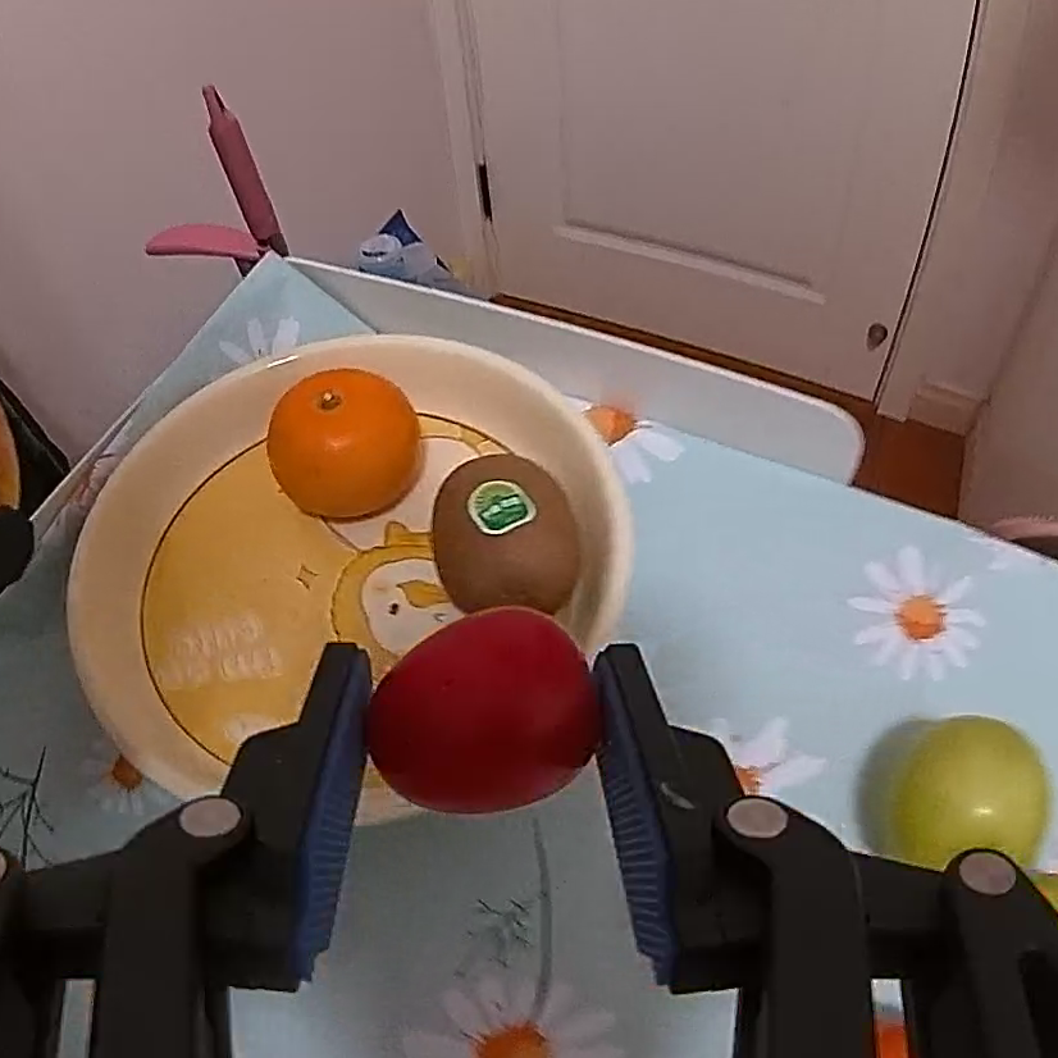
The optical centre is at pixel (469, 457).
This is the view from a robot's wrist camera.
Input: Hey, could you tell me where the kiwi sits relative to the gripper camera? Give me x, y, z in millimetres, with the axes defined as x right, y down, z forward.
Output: (9, 20, 245)
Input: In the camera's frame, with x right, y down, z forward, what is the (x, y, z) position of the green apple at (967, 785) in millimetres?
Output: (133, 85, 171)
